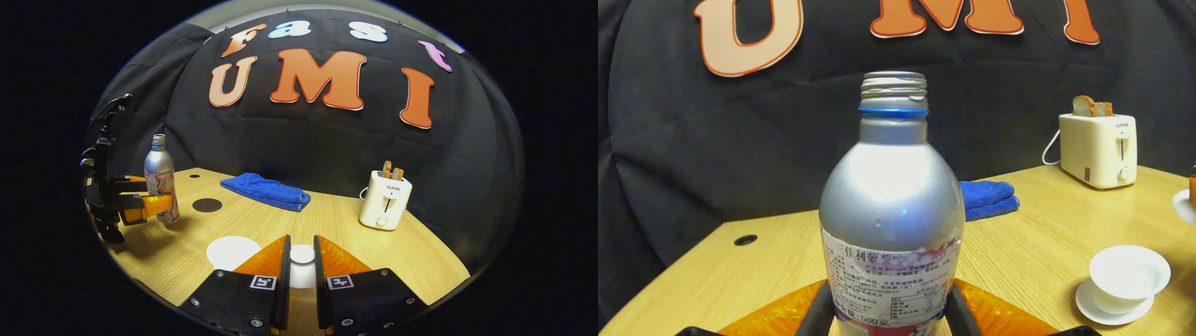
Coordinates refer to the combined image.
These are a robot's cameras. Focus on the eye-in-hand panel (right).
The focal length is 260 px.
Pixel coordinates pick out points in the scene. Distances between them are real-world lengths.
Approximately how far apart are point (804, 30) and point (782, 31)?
45 mm

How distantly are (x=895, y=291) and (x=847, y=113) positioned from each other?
17.08 inches

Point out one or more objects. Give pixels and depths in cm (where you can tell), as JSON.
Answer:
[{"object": "bench", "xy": [1037, 245], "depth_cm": 28.4}, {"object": "teacup", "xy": [1127, 276]}, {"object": "water bottle", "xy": [891, 228]}]

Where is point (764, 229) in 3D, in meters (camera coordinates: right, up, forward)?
(-0.271, -0.142, 0.468)

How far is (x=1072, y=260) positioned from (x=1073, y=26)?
64.2 cm

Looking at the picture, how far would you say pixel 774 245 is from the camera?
1.296 ft

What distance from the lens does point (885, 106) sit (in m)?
0.091

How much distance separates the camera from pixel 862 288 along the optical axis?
9.3 cm

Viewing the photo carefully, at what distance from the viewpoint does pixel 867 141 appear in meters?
0.099

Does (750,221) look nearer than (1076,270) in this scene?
No

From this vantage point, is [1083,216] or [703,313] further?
[1083,216]

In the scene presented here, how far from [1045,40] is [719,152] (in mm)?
800

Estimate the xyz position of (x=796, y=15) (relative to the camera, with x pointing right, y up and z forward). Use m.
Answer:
(-0.189, 0.338, 0.392)

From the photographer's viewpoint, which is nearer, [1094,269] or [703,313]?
[1094,269]

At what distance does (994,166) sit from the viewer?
0.577 m

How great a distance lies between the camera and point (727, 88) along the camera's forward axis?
1.385 ft

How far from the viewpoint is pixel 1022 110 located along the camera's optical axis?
1.767ft

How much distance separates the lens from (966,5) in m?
0.423
